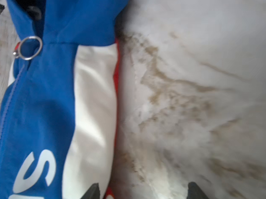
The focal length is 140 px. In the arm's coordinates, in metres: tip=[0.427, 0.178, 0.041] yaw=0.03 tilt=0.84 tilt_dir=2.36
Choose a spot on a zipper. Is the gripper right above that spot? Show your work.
Zipper: pixel (2, 119)
Going straight down, the gripper lands at: (159, 180)
Gap right in the picture ≈ -0.127 m
Gap up in the picture ≈ 0.047 m
Picture right, in the arm's axes = (cos(yaw), sin(yaw)) = (cos(0.03), sin(0.03)) = (1.000, 0.030)
Picture up, in the arm's axes = (-sin(yaw), cos(yaw)) = (-0.030, 1.000)
Move = gap right × picture right + gap up × picture up = -0.127 × (1.000, 0.030) + 0.047 × (-0.030, 1.000) = (-0.128, 0.043) m
Goal = tip + move = (0.427, 0.178) + (-0.128, 0.043) = (0.299, 0.221) m
Distance to move = √((-0.128)² + 0.043²) = 0.135 m
Lined up (within 0.02 m)? 0.135 ≥ 0.02, so no
